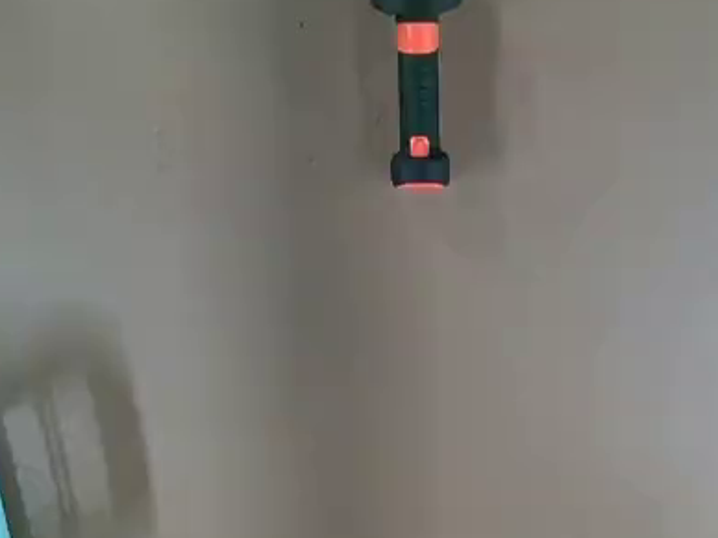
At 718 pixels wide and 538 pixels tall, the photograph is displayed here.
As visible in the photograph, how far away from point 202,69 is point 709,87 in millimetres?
434

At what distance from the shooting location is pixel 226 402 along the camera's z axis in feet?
2.256

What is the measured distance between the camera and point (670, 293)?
62.3cm

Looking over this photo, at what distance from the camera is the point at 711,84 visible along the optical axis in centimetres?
59.4

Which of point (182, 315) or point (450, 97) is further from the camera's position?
point (182, 315)

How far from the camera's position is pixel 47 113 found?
0.669 meters

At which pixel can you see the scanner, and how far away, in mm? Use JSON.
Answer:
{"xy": [415, 60], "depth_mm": 553}

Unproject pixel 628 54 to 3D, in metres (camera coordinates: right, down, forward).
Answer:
(0.228, -0.182, 0.600)

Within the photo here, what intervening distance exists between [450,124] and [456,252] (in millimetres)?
111

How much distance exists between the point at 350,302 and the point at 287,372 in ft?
0.296

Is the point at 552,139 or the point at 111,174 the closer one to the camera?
the point at 552,139

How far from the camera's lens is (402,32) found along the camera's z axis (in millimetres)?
551

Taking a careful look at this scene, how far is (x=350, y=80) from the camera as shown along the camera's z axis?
633 millimetres

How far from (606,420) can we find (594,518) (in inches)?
4.02

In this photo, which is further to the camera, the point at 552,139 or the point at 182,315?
the point at 182,315

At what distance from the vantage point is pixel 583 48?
1.983 feet

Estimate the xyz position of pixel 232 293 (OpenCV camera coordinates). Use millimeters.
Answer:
(-114, 23, 672)

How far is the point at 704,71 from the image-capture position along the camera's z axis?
1.947 ft
